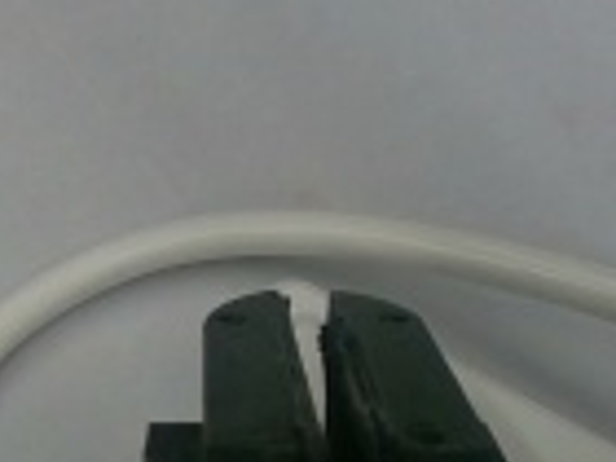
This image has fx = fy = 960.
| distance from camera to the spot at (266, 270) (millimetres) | 152 |
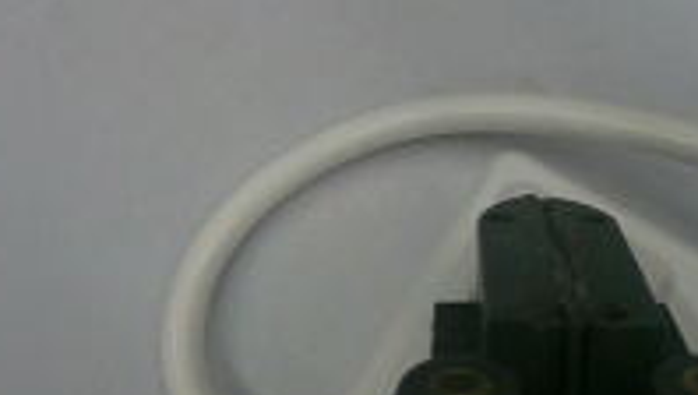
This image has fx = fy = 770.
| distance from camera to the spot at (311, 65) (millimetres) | 151 |
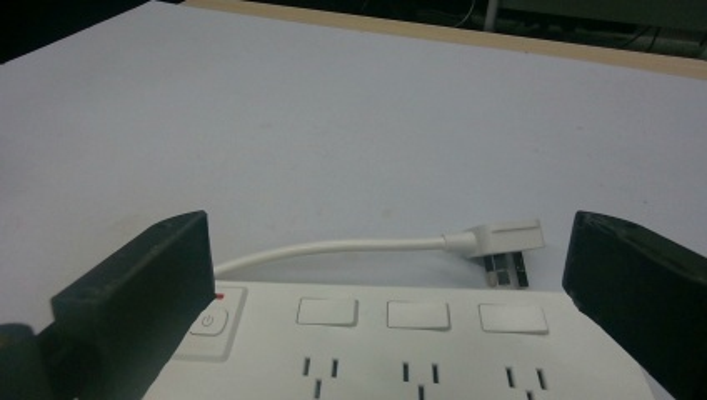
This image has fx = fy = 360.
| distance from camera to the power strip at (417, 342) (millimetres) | 167 |
